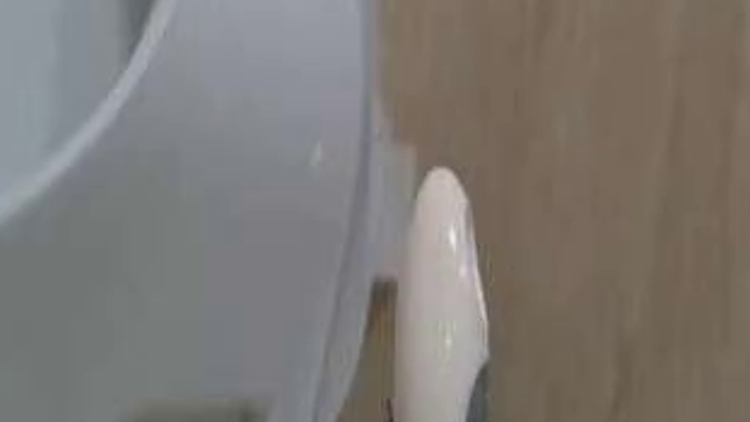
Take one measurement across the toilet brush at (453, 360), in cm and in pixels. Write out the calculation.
Actual size ≈ 2.3 cm
Opposite edges: (393, 357), (487, 362)
Size in pixels = √((487 - 393)² + (362 - 357)²) = 94 px
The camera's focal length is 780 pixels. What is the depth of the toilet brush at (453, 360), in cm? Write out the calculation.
Depth = focal length × actual size / size in pixels = 780 × 2.3 / 94 = 19.1 cm
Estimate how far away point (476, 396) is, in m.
0.19
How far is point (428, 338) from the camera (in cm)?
19.0
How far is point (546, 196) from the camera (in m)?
0.57
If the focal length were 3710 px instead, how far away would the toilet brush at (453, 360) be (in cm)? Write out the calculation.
Depth = focal length × actual size / size in pixels = 3710 × 2.3 / 94 = 90.8 cm
